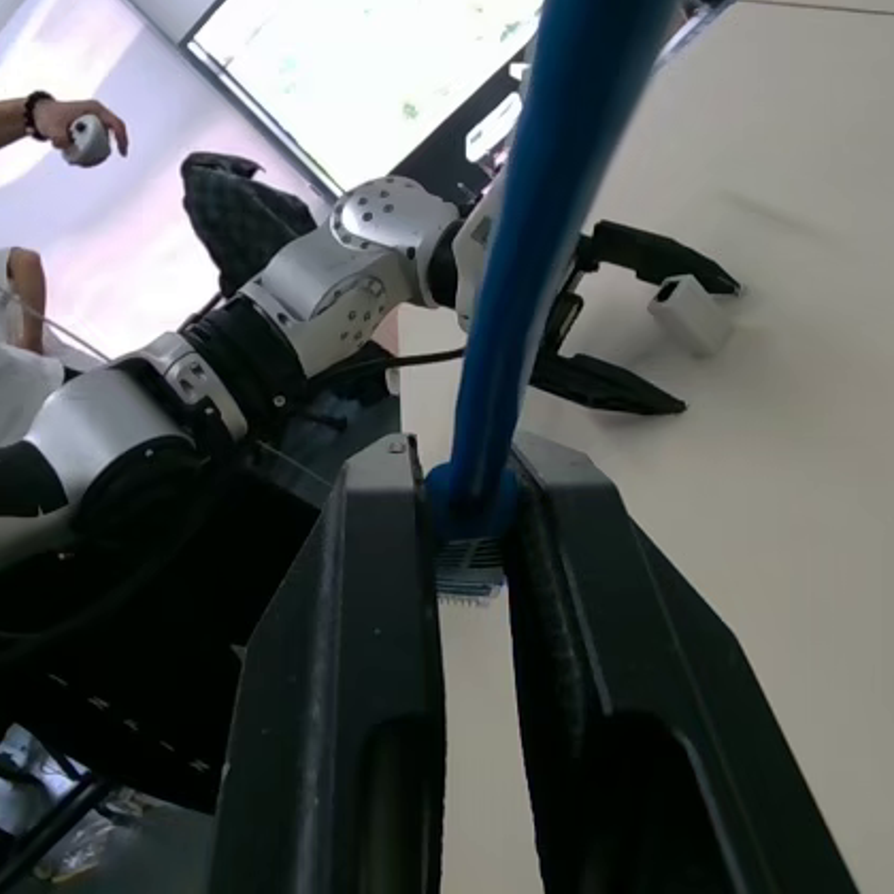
Input: How much length does the coupler have?
Output: about 3.8 cm
Input: Would you say the coupler is wider than 4 cm? Return a boolean.
Output: false
Input: Camera-to-coupler range?
Output: about 37.7 cm
